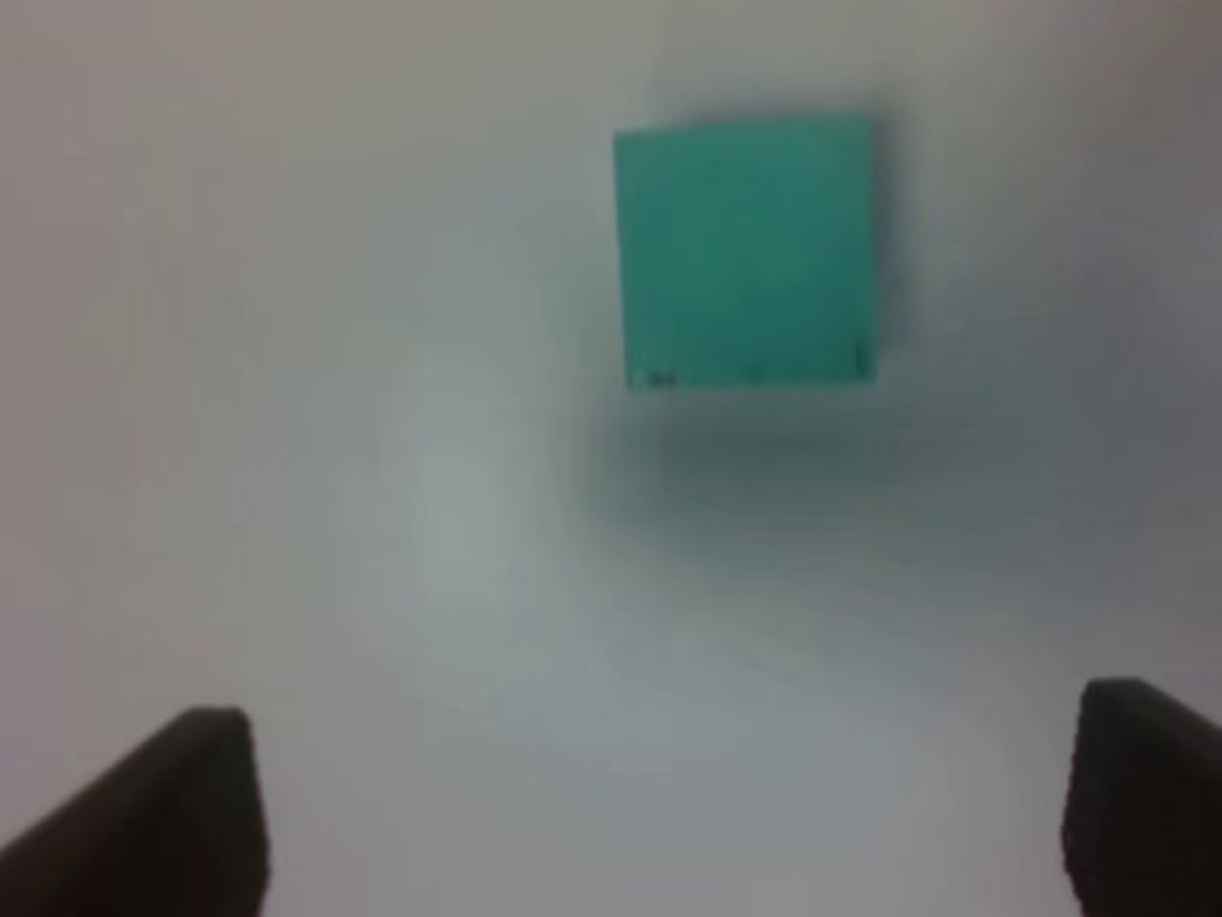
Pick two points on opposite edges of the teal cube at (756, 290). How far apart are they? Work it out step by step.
Physical span ≈ 4.2 cm
Edges: (748, 120), (761, 387)
Span in pixels = √((761 − 748)² + (387 − 120)²) = 267 px
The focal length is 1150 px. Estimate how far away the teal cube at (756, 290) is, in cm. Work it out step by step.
Depth = focal length × physical span ÷ span in pixels = 1150 × 4.2 ÷ 267 = 18.1 cm
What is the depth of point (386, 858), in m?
0.241
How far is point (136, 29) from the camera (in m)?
0.233
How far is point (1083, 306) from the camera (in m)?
0.211
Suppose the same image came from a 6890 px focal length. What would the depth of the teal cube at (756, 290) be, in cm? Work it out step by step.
Depth = focal length × physical span ÷ span in pixels = 6890 × 4.2 ÷ 267 = 108.4 cm
